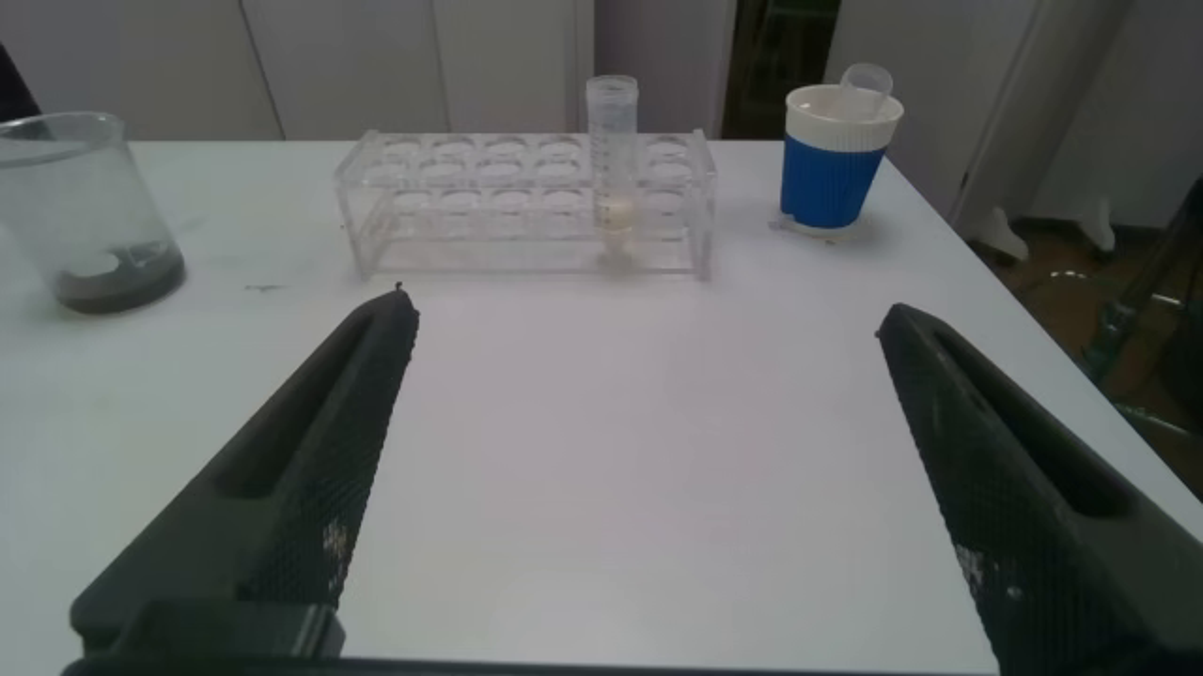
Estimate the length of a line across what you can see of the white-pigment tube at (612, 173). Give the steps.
True span: about 11.4 cm
Endpoints: (612, 76), (612, 258)
Apparent span = 258 - 76 = 182 px
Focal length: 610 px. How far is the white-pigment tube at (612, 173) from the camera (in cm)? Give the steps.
Depth = focal length * true span / apparent span = 610 * 11.4 / 182 = 38.2 cm
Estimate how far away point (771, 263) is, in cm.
42.7
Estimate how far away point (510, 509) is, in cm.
27.1
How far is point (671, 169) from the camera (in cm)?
40.1
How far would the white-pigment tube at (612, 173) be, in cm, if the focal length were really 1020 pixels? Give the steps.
Depth = focal length * true span / apparent span = 1020 * 11.4 / 182 = 63.9 cm
